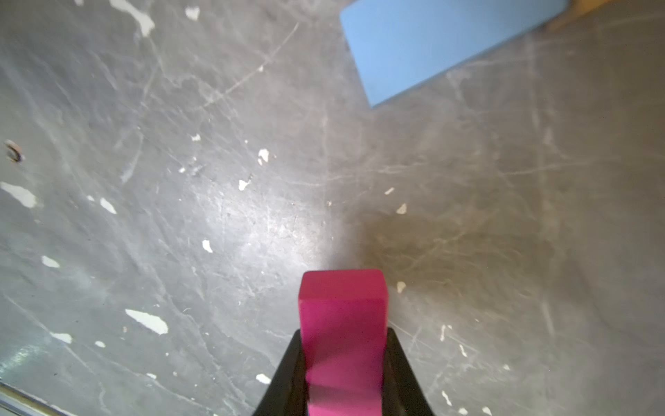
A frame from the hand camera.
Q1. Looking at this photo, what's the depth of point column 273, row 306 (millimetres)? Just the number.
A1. 127

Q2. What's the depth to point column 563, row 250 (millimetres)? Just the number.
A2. 101

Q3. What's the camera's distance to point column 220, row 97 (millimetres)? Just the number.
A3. 98

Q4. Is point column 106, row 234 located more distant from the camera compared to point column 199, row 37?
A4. yes

